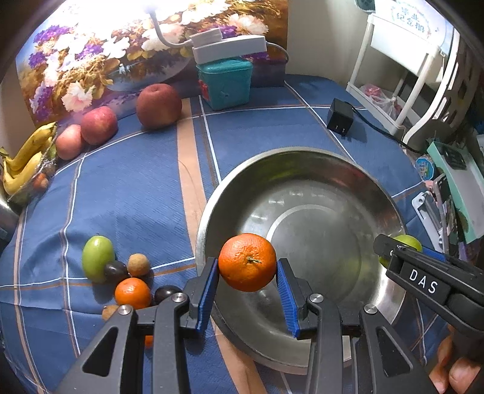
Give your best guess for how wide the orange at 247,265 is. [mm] approximately 37 mm
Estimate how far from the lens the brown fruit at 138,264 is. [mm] approximately 153 mm
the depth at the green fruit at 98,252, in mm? approximately 143 mm
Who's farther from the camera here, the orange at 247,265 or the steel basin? the steel basin
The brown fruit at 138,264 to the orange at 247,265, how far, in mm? approximately 114 mm
